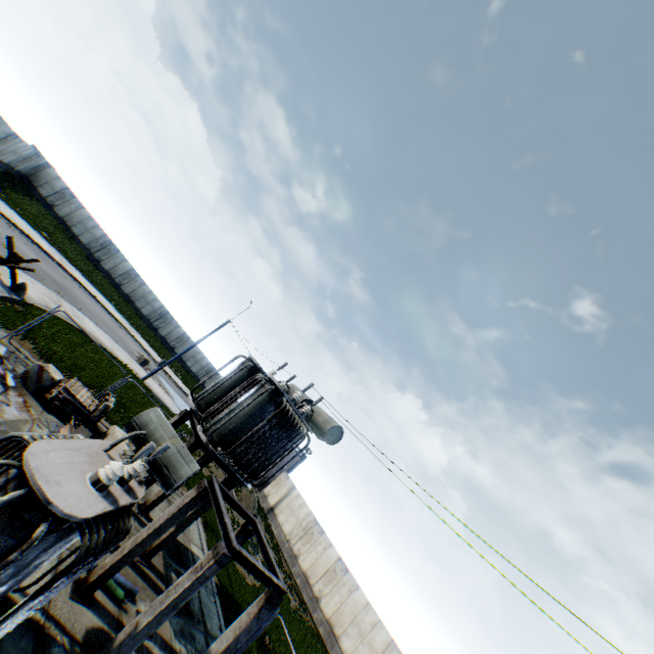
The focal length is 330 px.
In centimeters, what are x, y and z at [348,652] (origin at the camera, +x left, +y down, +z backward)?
(-134, 1984, -1994)

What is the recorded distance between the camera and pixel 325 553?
25.4 metres

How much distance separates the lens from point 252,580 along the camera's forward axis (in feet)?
58.2

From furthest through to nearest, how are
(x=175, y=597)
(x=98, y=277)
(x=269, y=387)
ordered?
(x=98, y=277), (x=269, y=387), (x=175, y=597)

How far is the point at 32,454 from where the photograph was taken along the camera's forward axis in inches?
180

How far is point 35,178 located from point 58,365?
119 ft

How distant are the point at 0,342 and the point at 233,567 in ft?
46.6

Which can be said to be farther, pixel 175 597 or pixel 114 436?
pixel 114 436

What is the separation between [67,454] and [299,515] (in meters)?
27.9

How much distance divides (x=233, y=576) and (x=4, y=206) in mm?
28744

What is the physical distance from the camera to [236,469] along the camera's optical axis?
10188 mm

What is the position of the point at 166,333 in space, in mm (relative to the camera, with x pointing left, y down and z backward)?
(23102, 953, -46938)

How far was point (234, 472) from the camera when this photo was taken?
10.5m

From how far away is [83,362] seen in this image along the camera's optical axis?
1606 centimetres

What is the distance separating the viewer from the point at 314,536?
26.8m

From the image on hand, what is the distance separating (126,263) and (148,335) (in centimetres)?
1066

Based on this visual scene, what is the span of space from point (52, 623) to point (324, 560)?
73.7 feet

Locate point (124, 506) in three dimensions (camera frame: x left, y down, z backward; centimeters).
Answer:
(375, 332, -605)

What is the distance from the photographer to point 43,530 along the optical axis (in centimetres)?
423

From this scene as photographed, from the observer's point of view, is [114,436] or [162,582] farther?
[114,436]

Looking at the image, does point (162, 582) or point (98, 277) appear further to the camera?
point (98, 277)

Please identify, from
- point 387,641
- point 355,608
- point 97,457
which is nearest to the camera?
point 97,457

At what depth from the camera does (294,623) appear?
1778 centimetres
